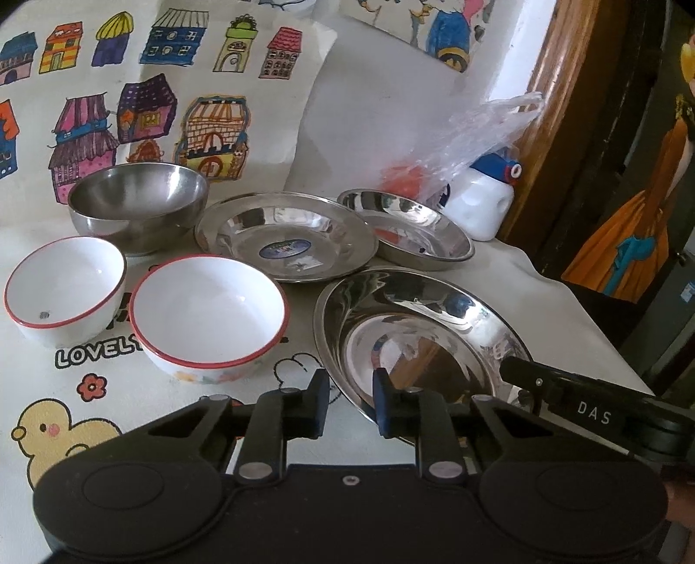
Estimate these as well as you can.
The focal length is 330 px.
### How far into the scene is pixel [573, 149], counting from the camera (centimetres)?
From where the picture was taken, pixel [573, 149] is about 45.2 cm away.

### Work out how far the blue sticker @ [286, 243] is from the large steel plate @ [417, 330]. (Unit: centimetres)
The 3D distance between the blue sticker @ [286, 243] and the large steel plate @ [417, 330] comes to 14.1 cm.

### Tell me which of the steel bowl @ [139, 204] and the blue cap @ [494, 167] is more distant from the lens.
Of the steel bowl @ [139, 204] and the blue cap @ [494, 167], the more distant from the viewpoint is the blue cap.

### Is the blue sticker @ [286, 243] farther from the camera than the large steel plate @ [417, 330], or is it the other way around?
Seen from the camera, of the blue sticker @ [286, 243] and the large steel plate @ [417, 330] the further one is the blue sticker.

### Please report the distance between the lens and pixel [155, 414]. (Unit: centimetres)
In camera coordinates, pixel [155, 414] has a depth of 13.7 cm.

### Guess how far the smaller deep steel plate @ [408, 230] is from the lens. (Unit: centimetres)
Measured from the camera, the smaller deep steel plate @ [408, 230] is 38.0 cm away.

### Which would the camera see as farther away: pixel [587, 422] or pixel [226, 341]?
From the camera's viewpoint, the farther of pixel [587, 422] and pixel [226, 341] is pixel [226, 341].

